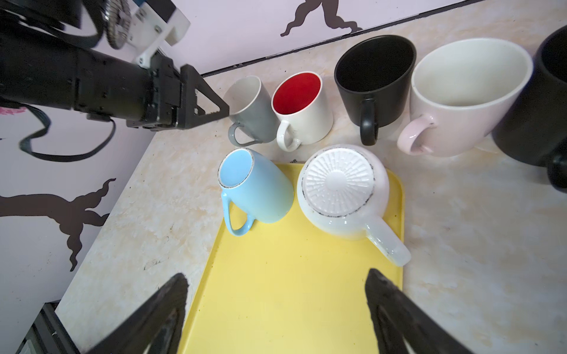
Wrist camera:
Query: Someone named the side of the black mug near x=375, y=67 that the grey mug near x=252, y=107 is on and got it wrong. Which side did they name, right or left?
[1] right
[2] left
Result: 1
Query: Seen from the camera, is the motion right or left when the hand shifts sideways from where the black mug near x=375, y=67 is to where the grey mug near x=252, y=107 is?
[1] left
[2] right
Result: 1
